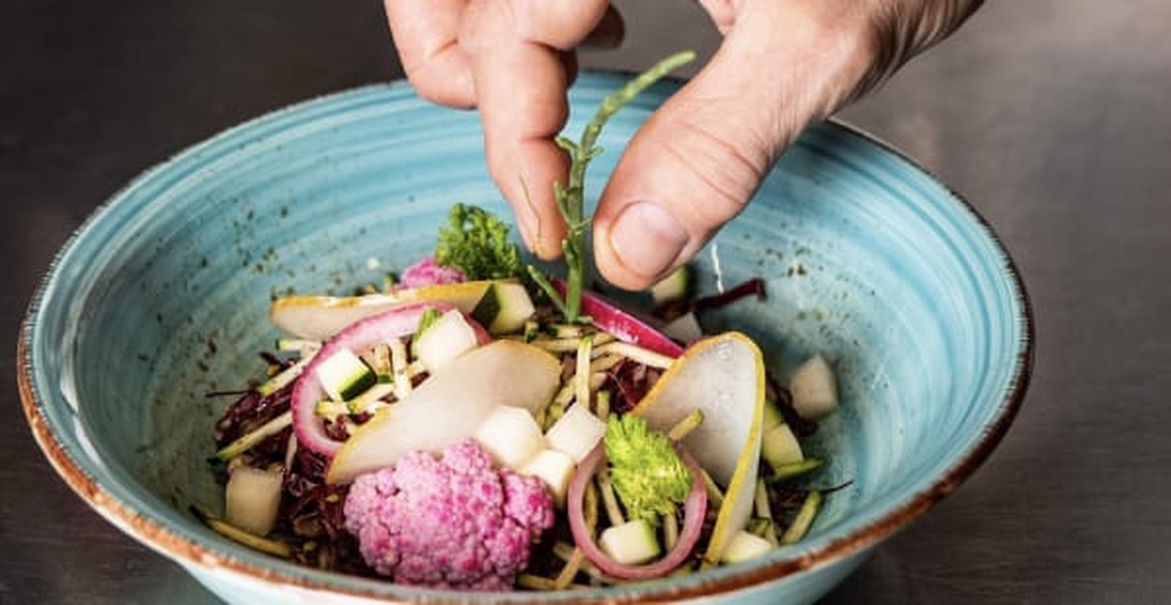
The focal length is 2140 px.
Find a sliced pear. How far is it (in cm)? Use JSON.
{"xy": [449, 406], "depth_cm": 46.8}
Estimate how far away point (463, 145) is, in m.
0.564
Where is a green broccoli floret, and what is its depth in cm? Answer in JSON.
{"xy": [645, 469], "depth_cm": 45.1}
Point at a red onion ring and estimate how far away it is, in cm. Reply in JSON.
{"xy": [356, 342], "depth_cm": 49.3}
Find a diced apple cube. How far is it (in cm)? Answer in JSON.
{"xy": [510, 436], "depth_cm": 46.5}
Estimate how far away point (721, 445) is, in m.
0.478
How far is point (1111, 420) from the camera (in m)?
0.555
